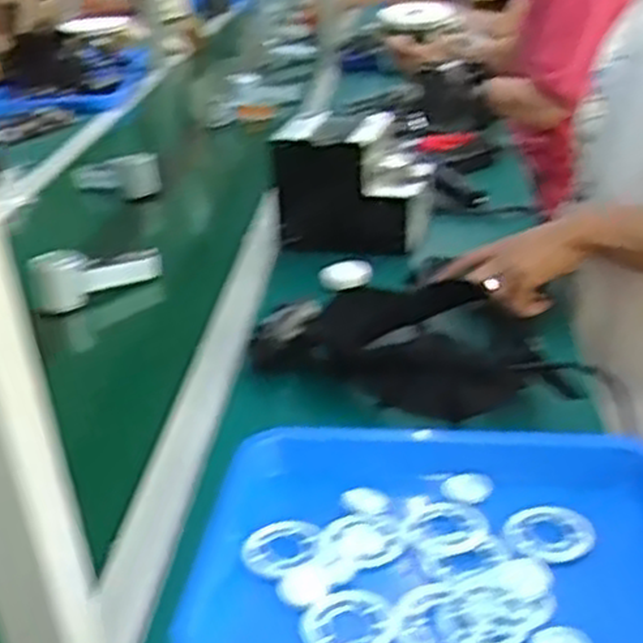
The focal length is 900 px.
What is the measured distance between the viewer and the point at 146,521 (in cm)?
69.5

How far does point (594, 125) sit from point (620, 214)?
0.140m

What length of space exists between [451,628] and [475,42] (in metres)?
1.664

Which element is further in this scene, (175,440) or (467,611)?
(175,440)

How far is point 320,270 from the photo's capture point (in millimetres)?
1088

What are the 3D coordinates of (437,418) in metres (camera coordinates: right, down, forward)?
(0.102, 0.085, 0.786)

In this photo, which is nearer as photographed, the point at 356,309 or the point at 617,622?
the point at 617,622

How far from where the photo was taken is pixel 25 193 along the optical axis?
57.24 inches

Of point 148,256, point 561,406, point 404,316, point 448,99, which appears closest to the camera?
point 561,406

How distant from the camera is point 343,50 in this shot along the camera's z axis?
2.126 metres

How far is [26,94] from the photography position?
6.375ft

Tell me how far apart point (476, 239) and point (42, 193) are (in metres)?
0.711

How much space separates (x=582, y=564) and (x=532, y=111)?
38.78 inches

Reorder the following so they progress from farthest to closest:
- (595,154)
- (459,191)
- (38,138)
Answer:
(38,138) > (459,191) > (595,154)

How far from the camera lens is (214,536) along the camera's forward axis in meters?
0.647

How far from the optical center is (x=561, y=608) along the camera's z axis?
1.868ft

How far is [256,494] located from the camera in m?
0.687

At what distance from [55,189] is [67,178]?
3.6cm

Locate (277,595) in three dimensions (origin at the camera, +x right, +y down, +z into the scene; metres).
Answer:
(-0.030, 0.185, 0.594)

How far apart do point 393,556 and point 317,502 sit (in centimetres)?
8.4

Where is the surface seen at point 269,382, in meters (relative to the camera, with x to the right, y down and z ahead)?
(-0.050, 0.059, 0.852)

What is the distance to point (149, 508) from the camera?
2.323 ft
